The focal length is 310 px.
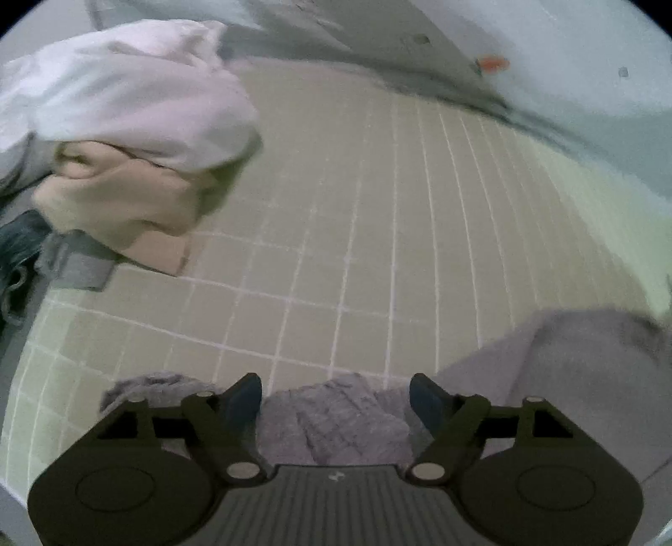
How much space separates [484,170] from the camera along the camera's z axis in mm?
344

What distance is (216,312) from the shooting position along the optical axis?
0.210 meters

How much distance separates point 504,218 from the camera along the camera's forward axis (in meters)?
0.300

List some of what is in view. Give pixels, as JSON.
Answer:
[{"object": "grey cloth", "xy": [588, 378]}]

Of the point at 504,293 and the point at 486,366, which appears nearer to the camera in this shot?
the point at 486,366

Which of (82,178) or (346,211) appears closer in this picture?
(82,178)

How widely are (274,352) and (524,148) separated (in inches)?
20.11

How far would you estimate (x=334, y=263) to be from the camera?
0.793ft

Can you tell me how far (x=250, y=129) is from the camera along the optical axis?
0.899 feet

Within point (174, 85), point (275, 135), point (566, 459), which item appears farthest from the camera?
point (275, 135)

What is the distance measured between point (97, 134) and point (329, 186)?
0.716ft

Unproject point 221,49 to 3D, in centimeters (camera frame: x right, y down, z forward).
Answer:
(-21.1, -47.2, 41.0)

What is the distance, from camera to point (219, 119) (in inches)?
8.90

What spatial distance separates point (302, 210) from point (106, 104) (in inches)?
7.93

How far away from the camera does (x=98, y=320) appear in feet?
0.632

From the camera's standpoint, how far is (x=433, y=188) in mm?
306

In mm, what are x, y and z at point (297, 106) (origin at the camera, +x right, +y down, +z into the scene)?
(-50, -272, 371)

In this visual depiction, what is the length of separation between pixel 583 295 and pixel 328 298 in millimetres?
281
